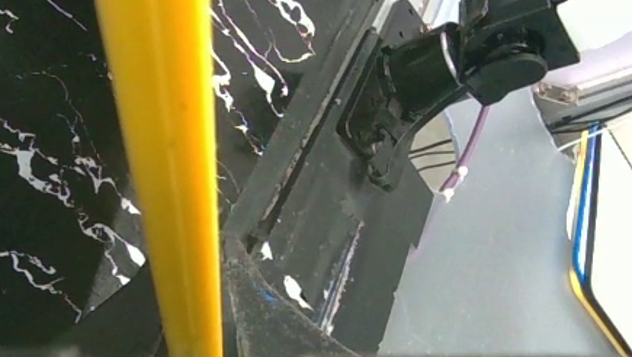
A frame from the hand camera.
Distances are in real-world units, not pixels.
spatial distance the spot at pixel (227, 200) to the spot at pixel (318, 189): 3 in
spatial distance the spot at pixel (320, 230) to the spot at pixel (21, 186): 8 in
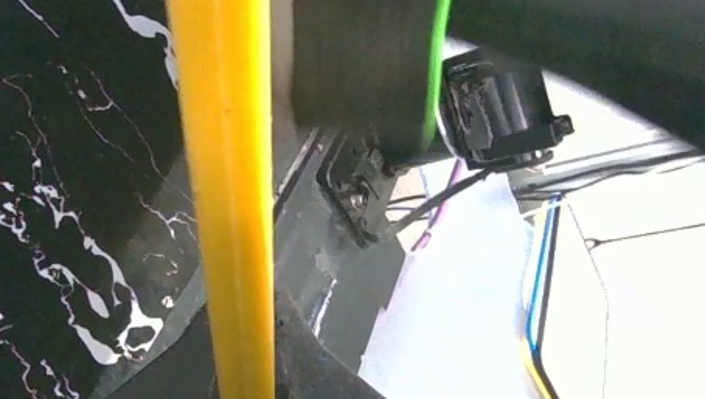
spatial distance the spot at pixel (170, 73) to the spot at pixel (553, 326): 24 in
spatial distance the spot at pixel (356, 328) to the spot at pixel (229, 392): 15 in
